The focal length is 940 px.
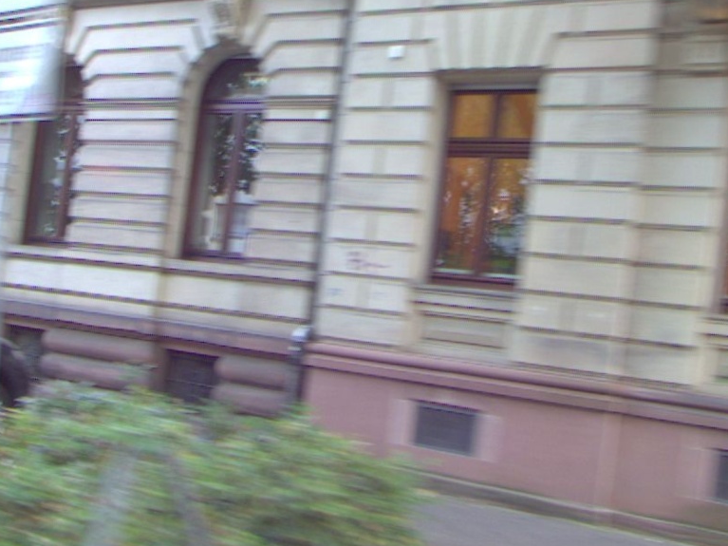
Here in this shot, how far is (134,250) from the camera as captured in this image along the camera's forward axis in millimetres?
10385

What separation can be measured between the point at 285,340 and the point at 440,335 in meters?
1.65

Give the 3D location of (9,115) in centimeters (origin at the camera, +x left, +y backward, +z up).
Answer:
(120, -317, 51)

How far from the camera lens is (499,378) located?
8172mm

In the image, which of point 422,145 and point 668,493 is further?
point 422,145

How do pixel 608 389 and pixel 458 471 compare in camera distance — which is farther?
pixel 458 471

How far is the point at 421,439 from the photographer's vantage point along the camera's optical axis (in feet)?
28.1

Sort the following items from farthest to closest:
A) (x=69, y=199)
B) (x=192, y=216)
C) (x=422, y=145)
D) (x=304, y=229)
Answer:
(x=69, y=199) → (x=192, y=216) → (x=304, y=229) → (x=422, y=145)

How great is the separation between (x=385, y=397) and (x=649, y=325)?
240cm

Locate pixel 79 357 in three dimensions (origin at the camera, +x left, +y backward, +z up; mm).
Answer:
(3277, -10579, -931)

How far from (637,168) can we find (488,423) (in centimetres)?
241

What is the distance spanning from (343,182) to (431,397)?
2231 mm

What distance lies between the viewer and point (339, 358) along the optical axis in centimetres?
890

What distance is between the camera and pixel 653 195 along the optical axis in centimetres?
795

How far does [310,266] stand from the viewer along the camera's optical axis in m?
9.41

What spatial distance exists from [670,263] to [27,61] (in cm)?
594

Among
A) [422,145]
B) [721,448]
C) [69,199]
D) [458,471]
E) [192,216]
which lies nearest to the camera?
[721,448]

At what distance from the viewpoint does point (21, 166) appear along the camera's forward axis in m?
3.13

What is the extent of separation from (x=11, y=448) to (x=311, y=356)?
16.3 feet

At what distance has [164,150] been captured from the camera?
10.5 metres

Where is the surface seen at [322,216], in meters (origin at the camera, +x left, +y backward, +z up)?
(0.42, -9.48, 0.54)

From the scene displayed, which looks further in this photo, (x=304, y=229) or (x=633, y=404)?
(x=304, y=229)

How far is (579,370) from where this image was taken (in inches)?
312
